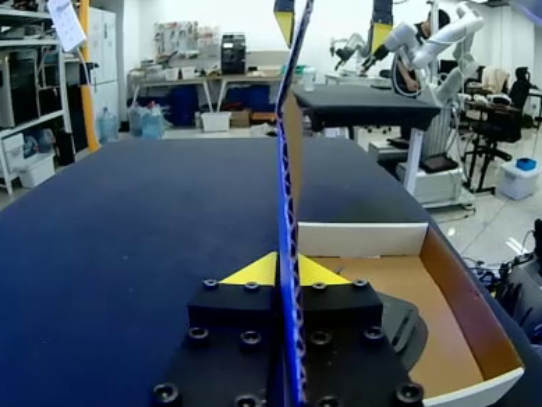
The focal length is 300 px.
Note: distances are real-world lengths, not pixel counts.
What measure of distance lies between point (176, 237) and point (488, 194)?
248.0 centimetres

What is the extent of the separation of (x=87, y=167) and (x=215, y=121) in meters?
3.64

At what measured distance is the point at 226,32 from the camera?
4.17m

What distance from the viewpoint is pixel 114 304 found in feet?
0.77

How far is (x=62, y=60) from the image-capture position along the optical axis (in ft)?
8.67

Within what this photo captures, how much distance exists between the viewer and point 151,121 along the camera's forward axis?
3528 mm

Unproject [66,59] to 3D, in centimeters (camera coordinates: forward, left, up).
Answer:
(273.2, 265.4, 165.4)

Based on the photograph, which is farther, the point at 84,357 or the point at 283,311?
the point at 84,357

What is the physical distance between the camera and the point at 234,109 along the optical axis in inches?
173.14

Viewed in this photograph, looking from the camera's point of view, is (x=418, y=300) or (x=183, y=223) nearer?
(x=418, y=300)

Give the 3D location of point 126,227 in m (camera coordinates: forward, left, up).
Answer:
(0.352, 0.188, -0.038)

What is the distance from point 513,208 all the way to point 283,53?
12.768 ft

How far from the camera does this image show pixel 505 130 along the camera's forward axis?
1948mm

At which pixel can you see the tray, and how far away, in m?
[431, 301], 0.224 m

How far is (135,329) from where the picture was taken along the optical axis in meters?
0.21

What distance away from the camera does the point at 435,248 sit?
25.4cm

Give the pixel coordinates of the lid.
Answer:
(291, 170)

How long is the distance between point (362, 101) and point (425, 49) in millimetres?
440

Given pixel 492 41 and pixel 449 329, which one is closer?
pixel 449 329
